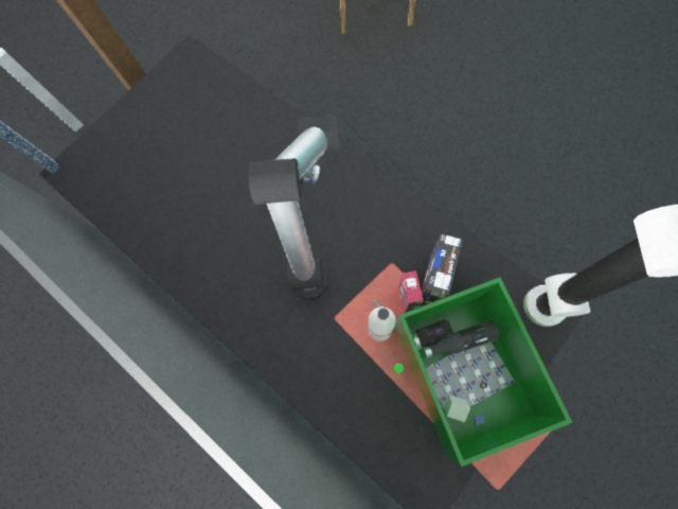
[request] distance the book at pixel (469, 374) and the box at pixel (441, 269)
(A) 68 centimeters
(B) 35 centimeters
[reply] (B)
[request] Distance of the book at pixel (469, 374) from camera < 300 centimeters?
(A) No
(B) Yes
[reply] (B)
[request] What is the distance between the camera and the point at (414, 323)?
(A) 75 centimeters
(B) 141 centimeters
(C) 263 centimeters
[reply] (B)
